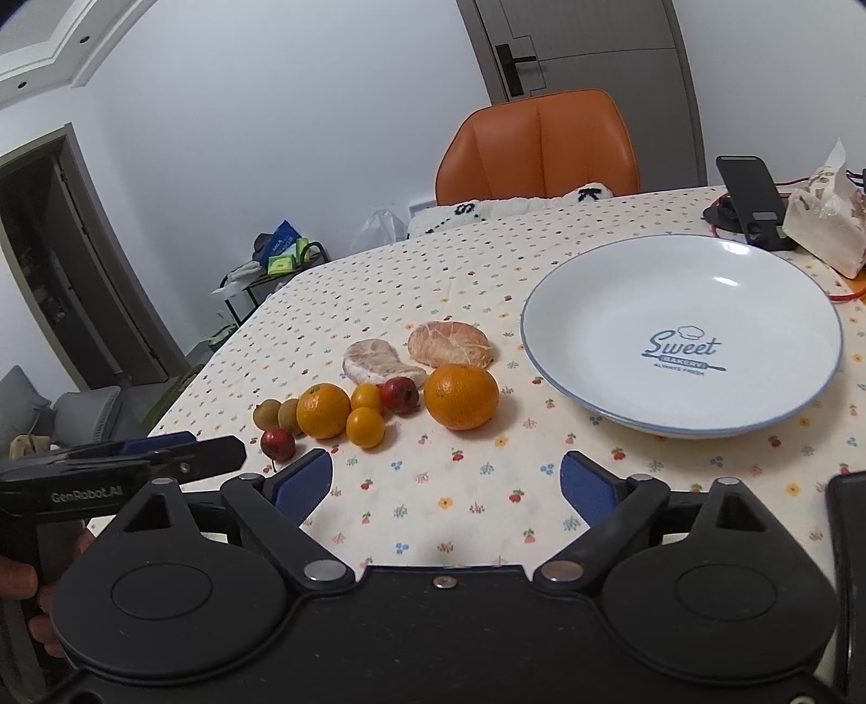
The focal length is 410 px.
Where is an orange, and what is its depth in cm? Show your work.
Location: (461, 394)
Opposite edges: (424, 397), (498, 397)
Size in pixels = 498 - 424 = 74 px
True size ~ 4.2 cm
Depth = focal length * true size / size in pixels = 410 * 4.2 / 74 = 23.3 cm
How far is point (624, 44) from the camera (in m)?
1.137
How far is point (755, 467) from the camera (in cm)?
14.8
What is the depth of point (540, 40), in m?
1.209
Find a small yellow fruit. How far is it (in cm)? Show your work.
Location: (365, 426)
Opposite edges: (347, 418), (383, 436)
Size in pixels = sqrt((383 - 347)**2 + (436 - 418)**2) = 40 px
True size ~ 2.5 cm
Depth = focal length * true size / size in pixels = 410 * 2.5 / 40 = 25.6 cm
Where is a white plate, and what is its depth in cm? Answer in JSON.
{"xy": [677, 336], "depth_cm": 23.4}
